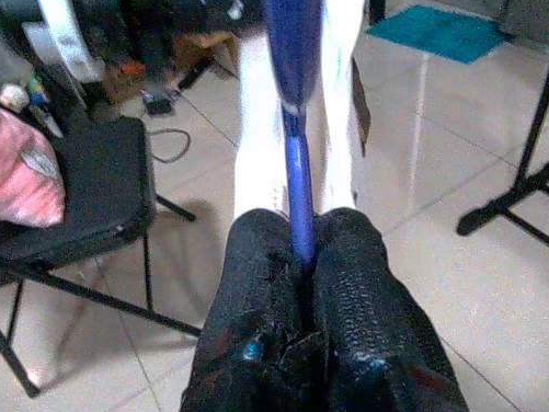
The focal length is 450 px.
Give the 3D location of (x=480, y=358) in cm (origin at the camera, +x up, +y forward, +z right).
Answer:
(-29.7, 84.7, 40.1)

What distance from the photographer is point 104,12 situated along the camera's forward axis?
0.602ft

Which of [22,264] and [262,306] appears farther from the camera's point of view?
[22,264]

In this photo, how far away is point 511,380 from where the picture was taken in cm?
81.3

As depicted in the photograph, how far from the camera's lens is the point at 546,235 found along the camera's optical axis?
3.277ft

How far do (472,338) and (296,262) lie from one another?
3.038ft

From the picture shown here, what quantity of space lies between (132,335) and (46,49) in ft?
3.305

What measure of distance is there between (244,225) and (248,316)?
3.1 centimetres

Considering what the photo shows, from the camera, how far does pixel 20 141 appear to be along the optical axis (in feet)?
2.575

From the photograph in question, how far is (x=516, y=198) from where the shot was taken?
3.543 ft

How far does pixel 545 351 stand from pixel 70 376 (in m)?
1.027

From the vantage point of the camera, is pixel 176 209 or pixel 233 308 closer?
pixel 233 308

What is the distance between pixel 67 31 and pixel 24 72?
0.040 m

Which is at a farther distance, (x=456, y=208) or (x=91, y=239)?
(x=456, y=208)

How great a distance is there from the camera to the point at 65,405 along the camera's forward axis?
0.986m

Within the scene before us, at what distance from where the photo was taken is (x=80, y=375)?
1034mm

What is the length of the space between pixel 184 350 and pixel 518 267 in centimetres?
77.1

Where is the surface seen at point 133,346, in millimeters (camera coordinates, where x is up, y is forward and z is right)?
(-340, 1064, -340)

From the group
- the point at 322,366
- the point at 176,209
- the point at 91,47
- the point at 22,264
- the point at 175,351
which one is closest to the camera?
the point at 322,366

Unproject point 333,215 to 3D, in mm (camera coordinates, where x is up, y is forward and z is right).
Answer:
(-2, 91, 13)

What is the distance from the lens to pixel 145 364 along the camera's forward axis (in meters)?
1.015

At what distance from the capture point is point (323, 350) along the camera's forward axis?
0.207 feet

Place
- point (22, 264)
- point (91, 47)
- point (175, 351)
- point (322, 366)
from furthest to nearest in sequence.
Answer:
point (175, 351), point (22, 264), point (91, 47), point (322, 366)
